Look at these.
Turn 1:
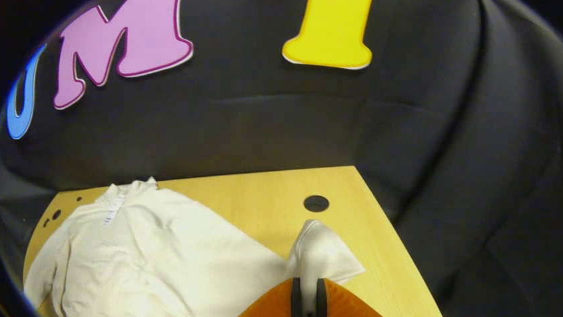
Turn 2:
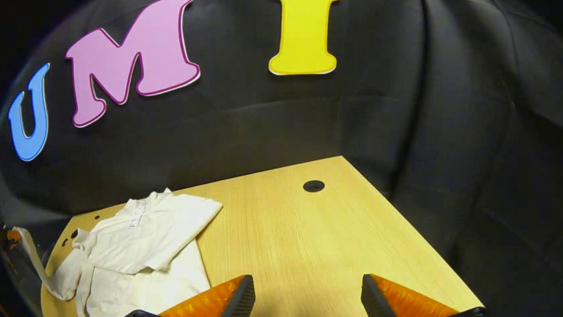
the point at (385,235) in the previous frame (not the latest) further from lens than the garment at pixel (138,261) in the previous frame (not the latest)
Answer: yes
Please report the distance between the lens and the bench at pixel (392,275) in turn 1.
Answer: roughly 27.5 centimeters
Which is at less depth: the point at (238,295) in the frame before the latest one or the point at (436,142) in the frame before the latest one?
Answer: the point at (238,295) in the frame before the latest one
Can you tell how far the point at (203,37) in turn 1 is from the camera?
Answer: roughly 29.9 centimeters
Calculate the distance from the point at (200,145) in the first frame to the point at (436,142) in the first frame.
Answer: roughly 61.0 centimeters
